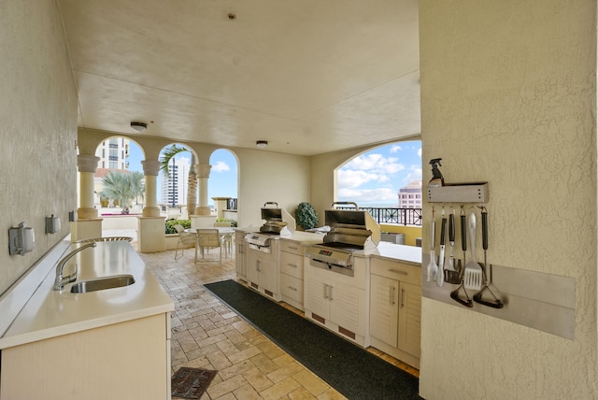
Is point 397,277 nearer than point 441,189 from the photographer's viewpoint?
No

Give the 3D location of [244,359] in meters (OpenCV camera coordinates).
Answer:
(-0.47, 1.37, 2.41)

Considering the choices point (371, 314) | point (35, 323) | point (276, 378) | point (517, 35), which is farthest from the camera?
point (371, 314)

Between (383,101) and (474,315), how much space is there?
3443 millimetres

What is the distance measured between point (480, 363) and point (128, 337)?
185 cm

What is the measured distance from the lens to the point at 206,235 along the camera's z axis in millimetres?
5711

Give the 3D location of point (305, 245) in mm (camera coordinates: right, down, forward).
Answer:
(71, 529, 3275)

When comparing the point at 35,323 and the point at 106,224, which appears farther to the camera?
the point at 106,224

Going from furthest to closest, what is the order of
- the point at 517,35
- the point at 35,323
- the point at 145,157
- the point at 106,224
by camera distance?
the point at 106,224 > the point at 145,157 > the point at 517,35 > the point at 35,323

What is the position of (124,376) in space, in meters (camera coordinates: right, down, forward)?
(-0.74, 0.74, 1.19)

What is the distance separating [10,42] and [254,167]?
7335 mm

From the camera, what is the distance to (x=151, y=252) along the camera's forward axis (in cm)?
698

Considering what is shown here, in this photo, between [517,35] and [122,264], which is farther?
[122,264]

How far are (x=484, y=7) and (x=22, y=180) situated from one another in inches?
102

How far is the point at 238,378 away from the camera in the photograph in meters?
2.17

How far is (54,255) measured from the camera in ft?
6.88

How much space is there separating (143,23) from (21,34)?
1376mm

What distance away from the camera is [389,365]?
2334mm

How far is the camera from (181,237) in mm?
6098

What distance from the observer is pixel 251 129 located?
6.05m

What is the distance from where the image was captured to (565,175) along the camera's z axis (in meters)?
1.33

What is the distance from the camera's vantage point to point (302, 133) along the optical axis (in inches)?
253

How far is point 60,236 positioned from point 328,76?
10.9 feet
